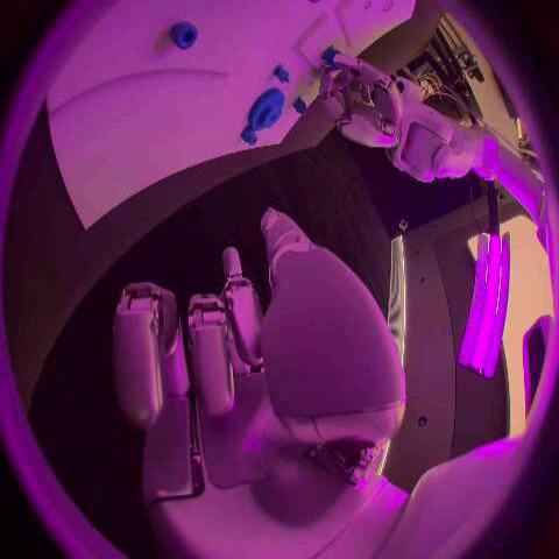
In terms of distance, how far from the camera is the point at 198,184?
0.238m

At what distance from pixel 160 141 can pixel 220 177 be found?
0.190 m

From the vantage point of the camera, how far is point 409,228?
1.924 m

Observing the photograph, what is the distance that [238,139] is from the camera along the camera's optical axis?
0.205m

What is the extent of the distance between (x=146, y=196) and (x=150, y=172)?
39 millimetres

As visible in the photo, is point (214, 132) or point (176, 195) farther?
point (176, 195)

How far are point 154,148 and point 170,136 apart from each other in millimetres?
19

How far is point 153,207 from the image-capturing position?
17.5 centimetres

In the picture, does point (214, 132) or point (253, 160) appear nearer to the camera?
point (214, 132)

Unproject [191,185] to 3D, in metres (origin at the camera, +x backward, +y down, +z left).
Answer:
(-0.222, -0.126, 0.141)

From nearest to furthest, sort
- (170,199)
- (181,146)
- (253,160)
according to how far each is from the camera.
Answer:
(181,146)
(170,199)
(253,160)

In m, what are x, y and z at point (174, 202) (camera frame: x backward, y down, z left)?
(-0.212, -0.101, 0.166)

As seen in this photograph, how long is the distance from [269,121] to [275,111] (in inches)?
0.62

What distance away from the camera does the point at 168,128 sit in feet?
0.323

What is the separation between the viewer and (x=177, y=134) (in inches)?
4.46

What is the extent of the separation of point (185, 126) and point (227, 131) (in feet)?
0.240

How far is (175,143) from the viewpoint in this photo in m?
0.121

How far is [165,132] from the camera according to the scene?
0.099 m

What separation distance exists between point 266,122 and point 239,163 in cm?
12.8

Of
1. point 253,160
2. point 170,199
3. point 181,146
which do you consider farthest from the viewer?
point 253,160

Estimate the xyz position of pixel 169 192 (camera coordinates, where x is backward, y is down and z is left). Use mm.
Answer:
(-186, -102, 157)

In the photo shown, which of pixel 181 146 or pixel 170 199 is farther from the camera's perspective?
pixel 170 199

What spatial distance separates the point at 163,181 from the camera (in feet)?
0.515
